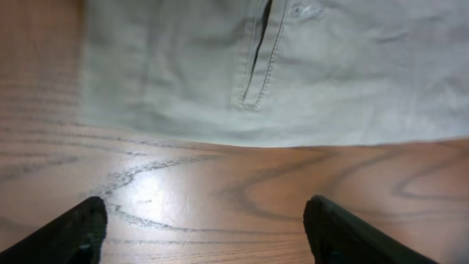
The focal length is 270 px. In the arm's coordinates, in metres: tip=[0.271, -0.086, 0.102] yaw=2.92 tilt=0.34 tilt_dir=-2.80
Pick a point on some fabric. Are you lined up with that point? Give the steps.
Fabric: at (248, 54)
Going straight down, the gripper lands at: (160, 118)
Error right in the image ≈ 0.068 m
Error up in the image ≈ 0.046 m
Image right, in the arm's axes = (cos(yaw), sin(yaw)) = (cos(2.92), sin(2.92)) = (-0.976, 0.220)
Image up, in the arm's axes = (-sin(yaw), cos(yaw)) = (-0.220, -0.976)
Move = error right × image right + error up × image up = 0.068 × (-0.976, 0.220) + 0.046 × (-0.220, -0.976) = (-0.076, -0.030) m
Target = tip + move = (0.271, -0.086) + (-0.076, -0.030) = (0.195, -0.116) m
Length of the move = √((-0.076)² + (-0.030)²) = 0.082 m
Lined up (within 0.02 m)? 0.082 ≥ 0.02, so no
